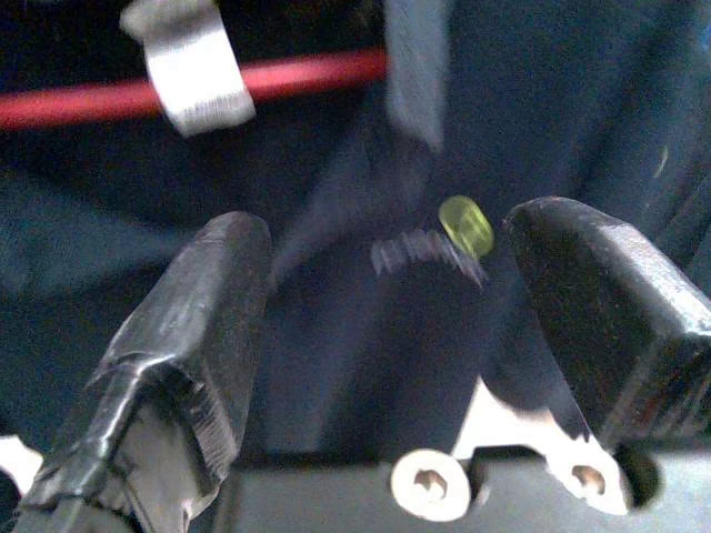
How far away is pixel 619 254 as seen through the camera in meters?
0.068

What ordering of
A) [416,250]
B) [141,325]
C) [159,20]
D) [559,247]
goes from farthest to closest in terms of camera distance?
[416,250] > [159,20] > [559,247] > [141,325]

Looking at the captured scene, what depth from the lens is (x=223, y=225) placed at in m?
0.082

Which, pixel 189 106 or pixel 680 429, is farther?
pixel 189 106

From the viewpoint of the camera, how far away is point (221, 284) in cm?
6.7

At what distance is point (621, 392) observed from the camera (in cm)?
6.5

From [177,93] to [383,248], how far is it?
9.3 centimetres

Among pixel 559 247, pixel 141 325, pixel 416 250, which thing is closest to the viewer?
pixel 141 325

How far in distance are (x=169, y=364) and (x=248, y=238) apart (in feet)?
0.103

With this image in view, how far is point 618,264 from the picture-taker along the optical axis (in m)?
0.067

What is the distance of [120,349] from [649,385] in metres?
0.072

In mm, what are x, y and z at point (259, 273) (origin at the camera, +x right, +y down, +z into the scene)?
(-18, 3, 83)

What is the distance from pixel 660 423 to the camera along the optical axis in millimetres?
62

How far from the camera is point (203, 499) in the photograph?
0.066m

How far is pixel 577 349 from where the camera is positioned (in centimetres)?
7.7

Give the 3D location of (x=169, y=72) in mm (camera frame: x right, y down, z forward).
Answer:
(-56, -55, 132)

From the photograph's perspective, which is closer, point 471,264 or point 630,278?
point 630,278

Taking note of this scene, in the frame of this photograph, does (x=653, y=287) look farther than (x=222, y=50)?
No

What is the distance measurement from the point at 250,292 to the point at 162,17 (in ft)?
0.334

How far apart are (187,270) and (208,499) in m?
0.035

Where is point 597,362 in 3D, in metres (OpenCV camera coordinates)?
(0.039, 0.017, 0.071)

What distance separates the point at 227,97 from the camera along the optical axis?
135mm
